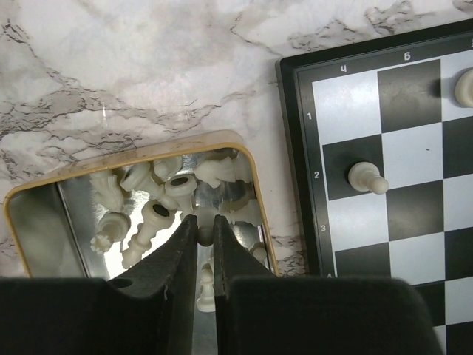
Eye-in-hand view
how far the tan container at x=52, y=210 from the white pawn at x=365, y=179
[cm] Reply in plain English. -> The distance separating the tan container at x=52, y=210 and the white pawn at x=365, y=179 is roughly 17.3 cm.
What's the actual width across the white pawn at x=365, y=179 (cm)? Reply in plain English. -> In reality, the white pawn at x=365, y=179 is 1.9 cm wide.
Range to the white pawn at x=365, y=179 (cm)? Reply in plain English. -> The camera depth at the white pawn at x=365, y=179 is 16.5 cm.
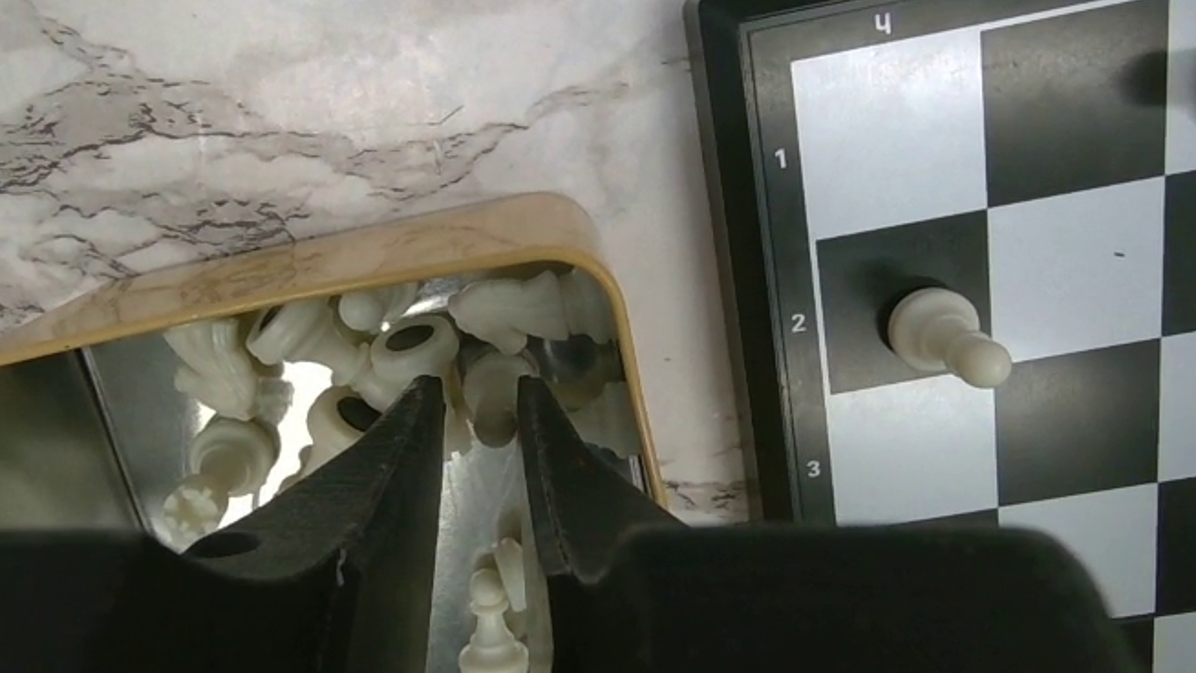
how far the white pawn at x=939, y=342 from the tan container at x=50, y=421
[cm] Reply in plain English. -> The distance separating the white pawn at x=939, y=342 and the tan container at x=50, y=421 is roughly 17.2 cm.
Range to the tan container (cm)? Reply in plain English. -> The camera depth at the tan container is 15.9 cm.
